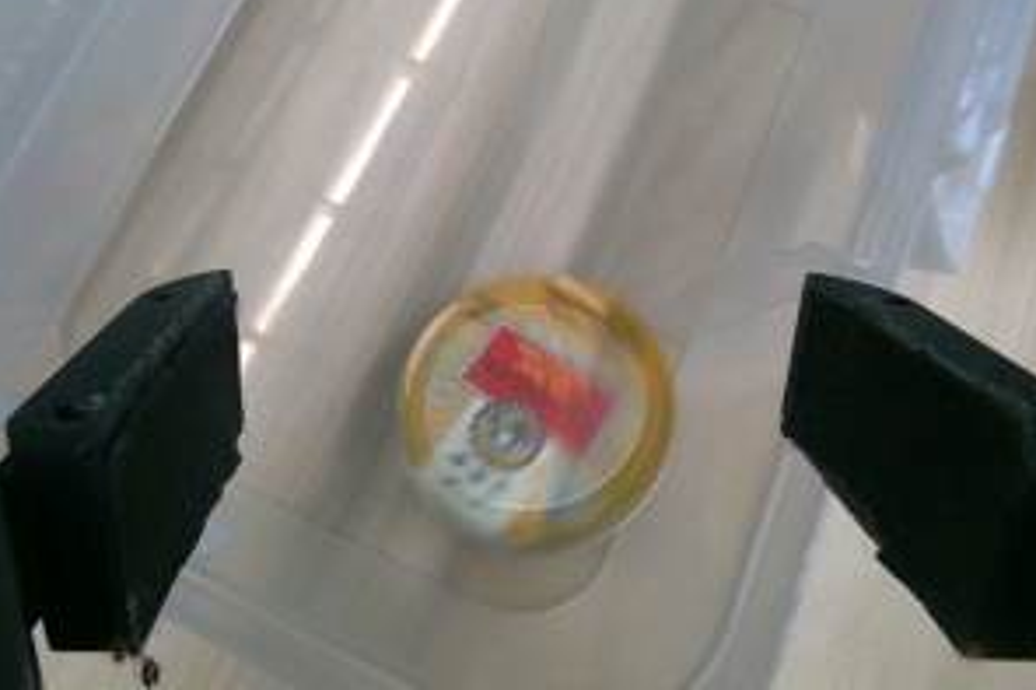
[request] What would you say the width of the round tin is, in millimetres?
[reply] ~71 millimetres
[request] In this picture, how far from the camera is the round tin, in millimetres?
[reply] ~201 millimetres
